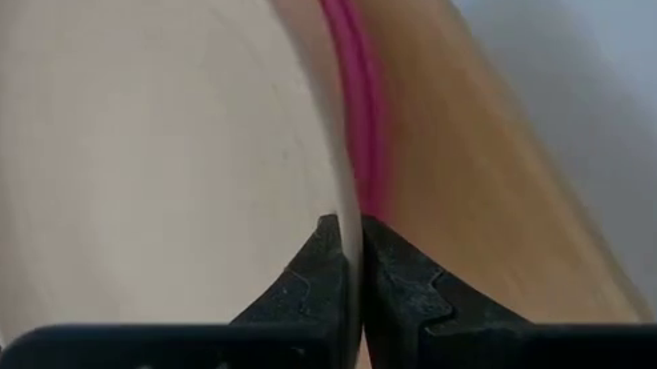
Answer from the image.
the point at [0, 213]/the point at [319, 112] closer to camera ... The point at [319, 112].
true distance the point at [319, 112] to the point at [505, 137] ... 61mm.
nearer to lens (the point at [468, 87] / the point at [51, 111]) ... The point at [468, 87].
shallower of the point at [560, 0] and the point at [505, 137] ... The point at [505, 137].
